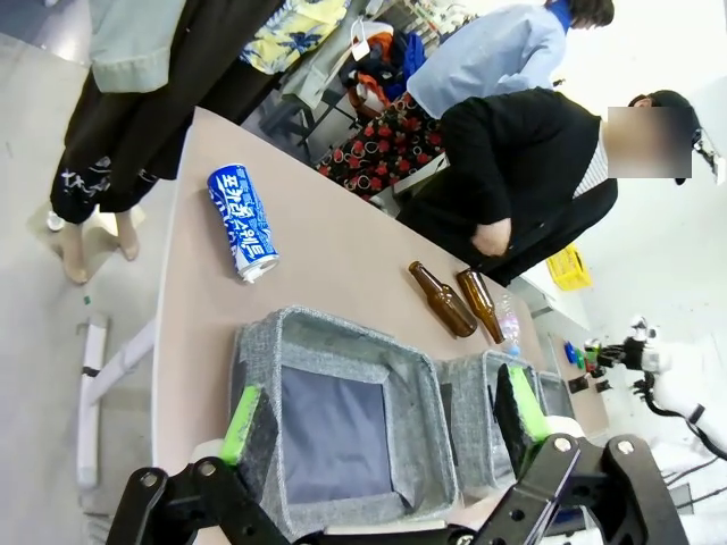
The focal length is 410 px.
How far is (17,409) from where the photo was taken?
29.68 inches

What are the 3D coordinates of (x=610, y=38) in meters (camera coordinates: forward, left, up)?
(2.111, -1.693, 1.649)

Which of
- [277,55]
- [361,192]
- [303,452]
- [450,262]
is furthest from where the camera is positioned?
[361,192]

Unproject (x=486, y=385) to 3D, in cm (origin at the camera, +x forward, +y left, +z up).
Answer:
(58.3, -18.4, -15.9)

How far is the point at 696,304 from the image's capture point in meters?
2.023

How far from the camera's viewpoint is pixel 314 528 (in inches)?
14.85

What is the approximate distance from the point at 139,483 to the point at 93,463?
106.4cm

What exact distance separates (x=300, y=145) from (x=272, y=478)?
7.172 feet

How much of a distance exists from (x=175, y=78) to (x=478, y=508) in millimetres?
861

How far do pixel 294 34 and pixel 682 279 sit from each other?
269.6 centimetres

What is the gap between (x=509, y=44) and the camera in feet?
3.724

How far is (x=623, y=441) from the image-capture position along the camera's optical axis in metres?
0.086

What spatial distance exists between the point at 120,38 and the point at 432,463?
72.0 centimetres

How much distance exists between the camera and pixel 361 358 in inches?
21.29

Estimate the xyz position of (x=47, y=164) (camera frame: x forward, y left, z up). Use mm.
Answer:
(1042, 1049, 381)

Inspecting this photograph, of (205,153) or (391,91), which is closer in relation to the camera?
(205,153)

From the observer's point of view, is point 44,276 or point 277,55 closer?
point 277,55

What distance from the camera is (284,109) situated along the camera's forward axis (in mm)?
2199

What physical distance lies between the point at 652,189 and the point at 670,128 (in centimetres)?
190.7

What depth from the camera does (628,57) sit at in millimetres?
2062

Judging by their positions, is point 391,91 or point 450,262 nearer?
point 450,262

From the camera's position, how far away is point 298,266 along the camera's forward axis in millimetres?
556

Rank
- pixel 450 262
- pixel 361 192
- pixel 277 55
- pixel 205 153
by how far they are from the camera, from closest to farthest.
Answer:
pixel 205 153
pixel 277 55
pixel 450 262
pixel 361 192
